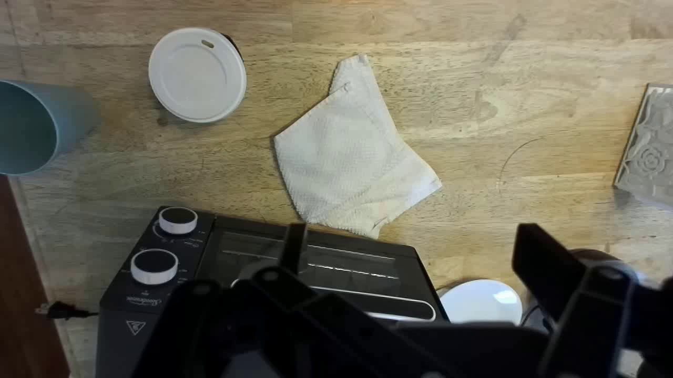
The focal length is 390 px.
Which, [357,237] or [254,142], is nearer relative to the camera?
[254,142]

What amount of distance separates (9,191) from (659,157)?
897mm

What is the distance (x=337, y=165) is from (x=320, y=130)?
0.174ft

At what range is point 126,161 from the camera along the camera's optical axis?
0.504 metres

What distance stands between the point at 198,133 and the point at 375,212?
26.6 centimetres

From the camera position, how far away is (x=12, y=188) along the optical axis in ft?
1.637

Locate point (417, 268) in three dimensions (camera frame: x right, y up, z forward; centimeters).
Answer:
(10.7, -10.6, 53.0)

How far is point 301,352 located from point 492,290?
2.008ft

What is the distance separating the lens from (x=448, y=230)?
60.0cm

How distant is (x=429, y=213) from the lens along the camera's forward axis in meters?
0.587

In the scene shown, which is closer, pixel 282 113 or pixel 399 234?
pixel 282 113

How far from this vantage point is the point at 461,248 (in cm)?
61.3

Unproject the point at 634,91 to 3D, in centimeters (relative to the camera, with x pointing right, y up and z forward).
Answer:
(42.8, 14.6, 56.1)

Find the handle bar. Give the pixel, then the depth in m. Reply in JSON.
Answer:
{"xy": [388, 305], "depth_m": 0.406}

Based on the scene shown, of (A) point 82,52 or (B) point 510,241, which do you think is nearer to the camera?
(A) point 82,52

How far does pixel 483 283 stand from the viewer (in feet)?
2.061

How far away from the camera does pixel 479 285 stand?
2.061ft

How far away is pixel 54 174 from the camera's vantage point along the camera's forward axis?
19.62 inches
